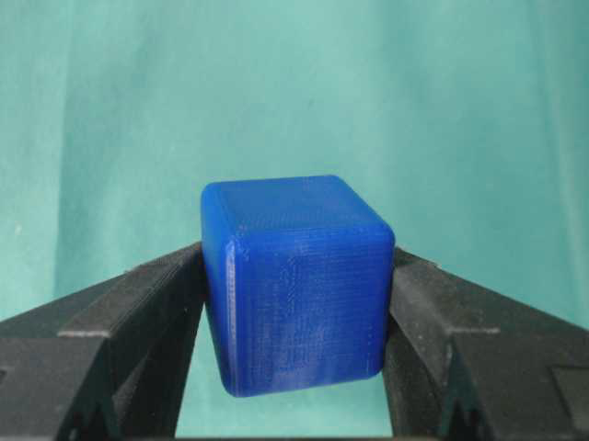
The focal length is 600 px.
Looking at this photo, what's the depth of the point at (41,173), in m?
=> It's about 0.273 m away.
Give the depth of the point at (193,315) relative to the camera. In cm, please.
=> Around 13.9 cm.
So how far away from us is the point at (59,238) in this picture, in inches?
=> The point at (59,238) sits about 10.7 in away.
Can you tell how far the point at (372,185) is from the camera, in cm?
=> Around 29.8 cm.
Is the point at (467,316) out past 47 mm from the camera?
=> Yes.
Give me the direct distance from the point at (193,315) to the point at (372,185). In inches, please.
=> That's roughly 6.9 in.
